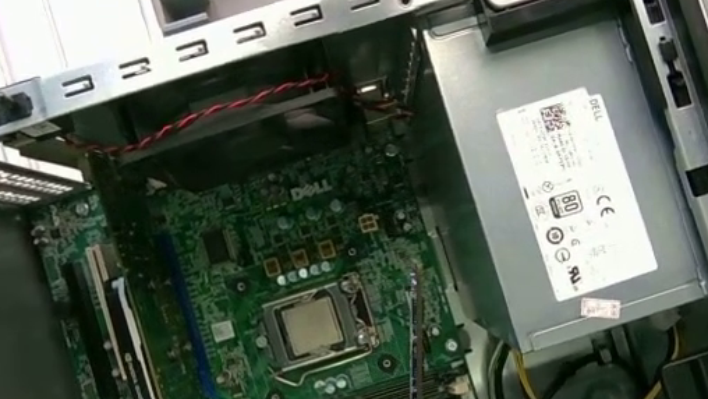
Operator: If the two were slid sideways, each keeping its distance from the camera, until they overlapped in the picture, which of the white tag at pixel (x=567, y=161) or the processor socket at pixel (x=319, y=325) would be on top?
Robot: the white tag
Operator: For someone looking through this camera's viewfinder, is the white tag at pixel (x=567, y=161) on their left or right?
Robot: right
Operator: With image rows numbered from the top starting at zero, is the row number of the white tag at pixel (x=567, y=161) larger than that of the processor socket at pixel (x=319, y=325)?
Robot: no
Operator: Reading the photo left to right like a line of English text, do you come to the white tag at pixel (x=567, y=161) before or after the photo's centre?
Robot: after
Operator: If the two objects were slid sideways until they lined up along the camera's line of sight, which would be blocked from view, the processor socket at pixel (x=319, y=325) or the white tag at pixel (x=567, y=161)?
Robot: the processor socket
